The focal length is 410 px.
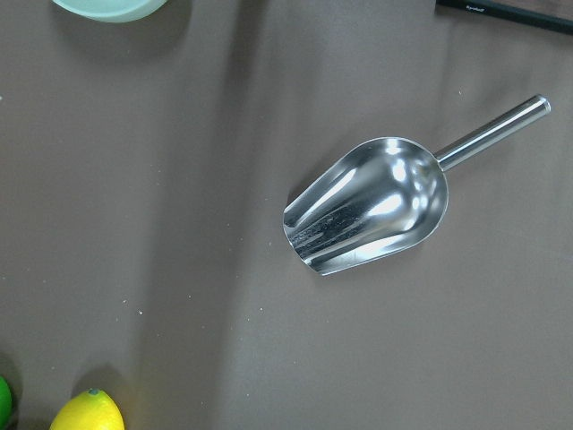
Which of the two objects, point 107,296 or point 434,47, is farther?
point 107,296

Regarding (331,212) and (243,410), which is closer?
(331,212)

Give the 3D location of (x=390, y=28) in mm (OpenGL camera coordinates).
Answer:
(95, 170, -380)

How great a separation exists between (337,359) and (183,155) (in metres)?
0.24

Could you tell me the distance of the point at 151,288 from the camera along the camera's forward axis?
0.40m

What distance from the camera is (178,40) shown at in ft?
1.27

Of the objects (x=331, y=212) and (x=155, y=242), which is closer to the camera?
(x=331, y=212)

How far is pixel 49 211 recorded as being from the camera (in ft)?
1.32

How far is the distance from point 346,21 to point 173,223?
0.818 feet

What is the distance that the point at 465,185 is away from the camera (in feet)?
1.27

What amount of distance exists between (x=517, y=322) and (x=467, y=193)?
13.2cm

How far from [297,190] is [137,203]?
154 mm

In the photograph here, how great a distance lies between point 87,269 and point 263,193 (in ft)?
0.61

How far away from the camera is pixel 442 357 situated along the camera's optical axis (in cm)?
39.6

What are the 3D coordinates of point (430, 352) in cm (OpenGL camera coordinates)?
(13.6, -13.3, -39.6)

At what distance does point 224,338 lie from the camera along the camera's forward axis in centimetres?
40.2

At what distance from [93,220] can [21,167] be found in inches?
3.45

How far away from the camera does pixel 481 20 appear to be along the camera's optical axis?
37.7cm

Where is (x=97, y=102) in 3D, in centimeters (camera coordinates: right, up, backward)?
(-18.1, 10.6, -39.4)

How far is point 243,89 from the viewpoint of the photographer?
388 millimetres

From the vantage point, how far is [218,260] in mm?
398
